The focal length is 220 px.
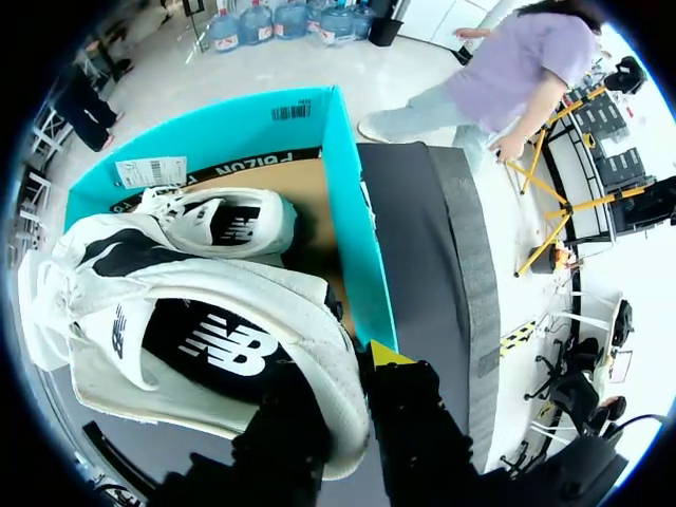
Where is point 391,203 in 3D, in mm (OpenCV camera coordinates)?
(59, -88, 334)

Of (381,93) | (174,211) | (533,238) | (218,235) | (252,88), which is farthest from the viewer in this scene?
(533,238)

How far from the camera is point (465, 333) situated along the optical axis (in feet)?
1.127

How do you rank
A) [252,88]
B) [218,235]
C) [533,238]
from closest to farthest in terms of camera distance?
[218,235]
[252,88]
[533,238]

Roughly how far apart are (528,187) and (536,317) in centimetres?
113.7

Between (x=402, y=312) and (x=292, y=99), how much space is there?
0.312 metres

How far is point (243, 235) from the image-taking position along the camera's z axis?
0.242 metres

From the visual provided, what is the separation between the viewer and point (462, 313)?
34.5 cm

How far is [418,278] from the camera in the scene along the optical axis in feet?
1.094

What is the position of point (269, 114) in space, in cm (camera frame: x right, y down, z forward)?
(-8.7, -15.0, 18.2)

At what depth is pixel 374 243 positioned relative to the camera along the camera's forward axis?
15.9cm

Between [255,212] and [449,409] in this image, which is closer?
[255,212]

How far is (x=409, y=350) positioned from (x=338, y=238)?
0.204 metres

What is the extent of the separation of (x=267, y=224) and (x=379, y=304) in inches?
4.58

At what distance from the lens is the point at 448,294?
34.2 centimetres

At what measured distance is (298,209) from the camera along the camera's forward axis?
0.974 ft

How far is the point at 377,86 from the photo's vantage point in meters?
1.215

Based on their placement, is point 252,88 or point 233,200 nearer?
point 233,200

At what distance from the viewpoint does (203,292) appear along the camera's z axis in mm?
75

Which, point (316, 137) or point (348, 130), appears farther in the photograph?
point (316, 137)

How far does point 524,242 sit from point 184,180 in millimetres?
1941

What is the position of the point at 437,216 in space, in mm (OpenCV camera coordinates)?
(142, -74, 350)
